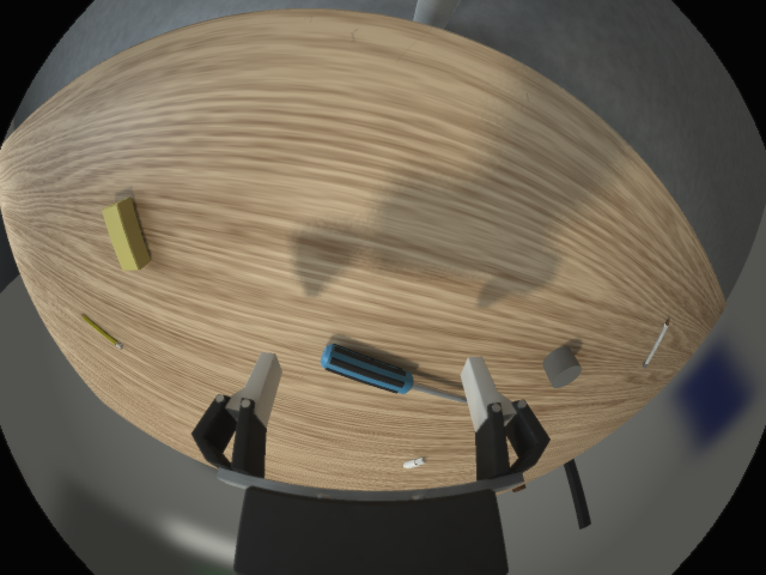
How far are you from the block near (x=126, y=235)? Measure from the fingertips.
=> about 0.209 metres
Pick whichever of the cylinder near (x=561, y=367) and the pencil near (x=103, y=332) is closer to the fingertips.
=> the cylinder
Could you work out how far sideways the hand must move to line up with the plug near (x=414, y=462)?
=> 0.059 metres right
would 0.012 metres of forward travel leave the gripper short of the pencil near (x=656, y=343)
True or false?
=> true
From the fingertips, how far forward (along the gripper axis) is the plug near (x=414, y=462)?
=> about 0.033 metres
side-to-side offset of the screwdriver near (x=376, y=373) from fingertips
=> 0.002 metres right
